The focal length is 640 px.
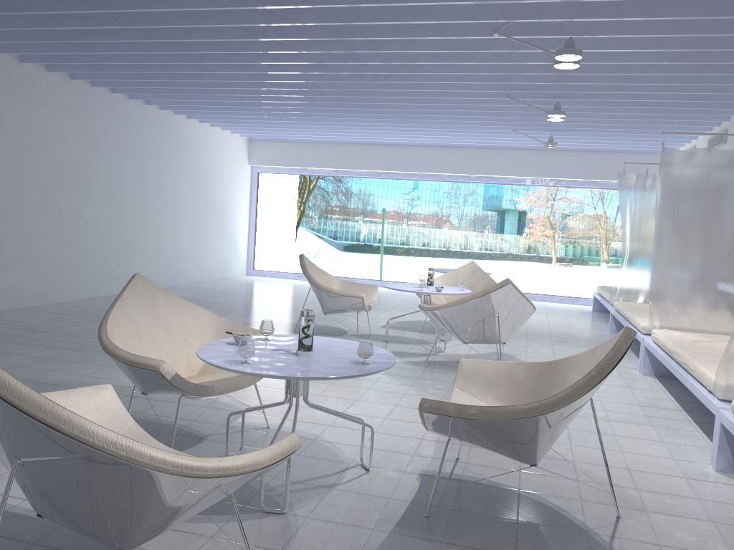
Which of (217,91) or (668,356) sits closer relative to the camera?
(668,356)

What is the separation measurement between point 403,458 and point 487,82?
4.01m

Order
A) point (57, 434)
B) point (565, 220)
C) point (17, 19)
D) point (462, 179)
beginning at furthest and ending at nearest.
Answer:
point (565, 220)
point (462, 179)
point (17, 19)
point (57, 434)

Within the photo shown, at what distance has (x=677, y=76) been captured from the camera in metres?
5.46

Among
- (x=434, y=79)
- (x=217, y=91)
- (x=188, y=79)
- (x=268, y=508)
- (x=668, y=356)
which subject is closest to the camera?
(x=268, y=508)

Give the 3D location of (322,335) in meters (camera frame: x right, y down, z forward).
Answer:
(-0.42, 0.58, 6.07)

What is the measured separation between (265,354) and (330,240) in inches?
412

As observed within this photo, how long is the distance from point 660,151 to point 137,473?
9.91m

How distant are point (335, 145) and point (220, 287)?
3.28 metres

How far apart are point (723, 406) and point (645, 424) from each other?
2.31ft

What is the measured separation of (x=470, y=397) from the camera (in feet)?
9.51

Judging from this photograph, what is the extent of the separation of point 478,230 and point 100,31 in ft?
27.2

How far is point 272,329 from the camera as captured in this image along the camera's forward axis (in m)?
2.86

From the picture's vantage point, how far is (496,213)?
12117 millimetres

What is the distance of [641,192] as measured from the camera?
723 centimetres

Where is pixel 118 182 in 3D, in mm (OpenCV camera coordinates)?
(-3091, -1146, 7911)

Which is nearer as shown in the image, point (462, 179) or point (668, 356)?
point (668, 356)

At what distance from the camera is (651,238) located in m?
7.22

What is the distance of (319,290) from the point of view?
5.79 metres

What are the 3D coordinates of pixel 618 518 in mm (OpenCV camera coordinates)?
(991, 957, 2500)

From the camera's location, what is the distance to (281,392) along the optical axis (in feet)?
13.1

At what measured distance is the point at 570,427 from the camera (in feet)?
11.9

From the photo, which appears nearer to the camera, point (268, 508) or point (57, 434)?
point (57, 434)
